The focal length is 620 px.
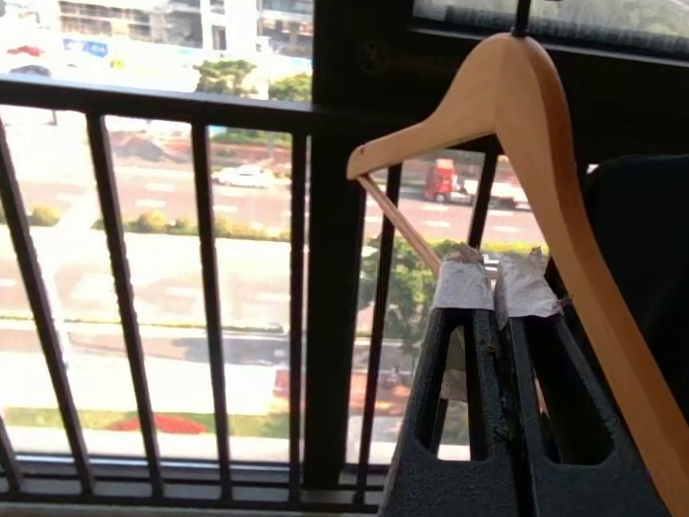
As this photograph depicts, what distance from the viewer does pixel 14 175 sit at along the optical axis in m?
0.872

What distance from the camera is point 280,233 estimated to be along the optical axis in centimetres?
90.9

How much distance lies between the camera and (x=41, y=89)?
79.7cm

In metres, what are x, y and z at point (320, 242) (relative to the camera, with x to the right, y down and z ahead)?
(-0.028, -0.020, 0.880)

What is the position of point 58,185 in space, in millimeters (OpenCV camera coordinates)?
(-364, -92, 876)

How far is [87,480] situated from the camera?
1118mm

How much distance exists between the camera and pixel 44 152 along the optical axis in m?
0.852

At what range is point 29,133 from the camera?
0.841m

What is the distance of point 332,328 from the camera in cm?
96.2

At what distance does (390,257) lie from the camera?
2.911ft

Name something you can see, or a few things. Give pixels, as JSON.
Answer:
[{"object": "wooden hanger", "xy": [590, 262]}]

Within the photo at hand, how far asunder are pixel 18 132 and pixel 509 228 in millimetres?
638
